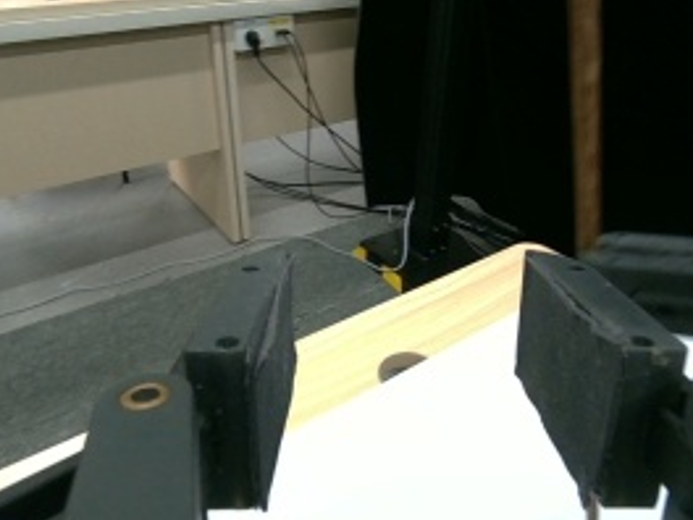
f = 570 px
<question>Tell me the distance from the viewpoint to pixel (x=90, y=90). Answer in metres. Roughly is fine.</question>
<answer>Around 1.37m.</answer>
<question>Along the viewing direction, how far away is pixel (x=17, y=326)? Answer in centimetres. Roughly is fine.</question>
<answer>The camera is 149cm from pixel (x=17, y=326).</answer>
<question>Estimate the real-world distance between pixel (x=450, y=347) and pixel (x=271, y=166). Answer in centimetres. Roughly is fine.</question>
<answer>roughly 195cm</answer>
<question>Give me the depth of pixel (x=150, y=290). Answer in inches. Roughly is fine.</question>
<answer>The depth is 64in.</answer>
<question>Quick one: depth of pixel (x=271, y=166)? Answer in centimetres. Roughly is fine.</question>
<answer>Its depth is about 232cm.</answer>
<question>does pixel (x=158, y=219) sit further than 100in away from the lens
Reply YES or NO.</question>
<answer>NO</answer>
